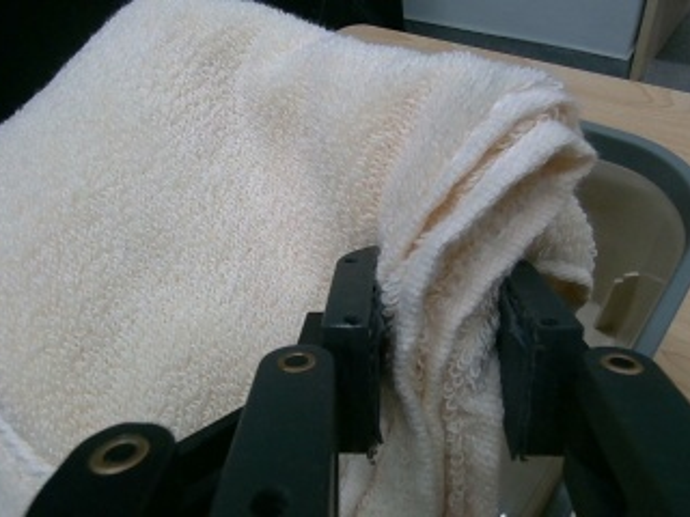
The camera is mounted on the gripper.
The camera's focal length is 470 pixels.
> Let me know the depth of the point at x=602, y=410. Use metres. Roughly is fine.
0.06 metres
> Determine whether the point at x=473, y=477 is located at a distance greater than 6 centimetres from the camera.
yes
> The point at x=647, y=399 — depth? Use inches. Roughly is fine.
2 inches
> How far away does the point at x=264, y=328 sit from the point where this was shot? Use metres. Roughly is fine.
0.10 metres
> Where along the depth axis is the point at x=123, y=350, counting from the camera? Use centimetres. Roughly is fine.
11 centimetres
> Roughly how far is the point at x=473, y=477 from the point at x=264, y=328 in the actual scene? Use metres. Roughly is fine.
0.05 metres
